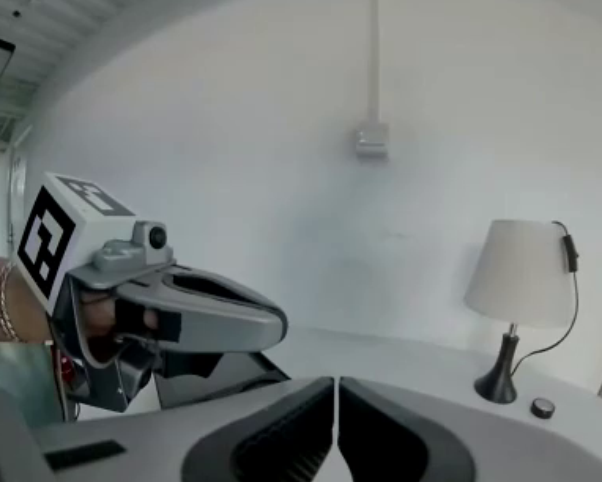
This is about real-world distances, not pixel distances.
pixel 423,372 ↔ pixel 139,402 distance: 62.2cm
pixel 423,372 depth: 46.4cm
camera-to-pixel 268,134 distance: 75.9cm
pixel 300,208 depth value: 73.3cm
pixel 303,170-pixel 476,285 closer to camera: Pixel 476,285
more distant of pixel 182,158 / pixel 139,402: Pixel 182,158
pixel 268,134 → pixel 303,170 length: 17.8cm
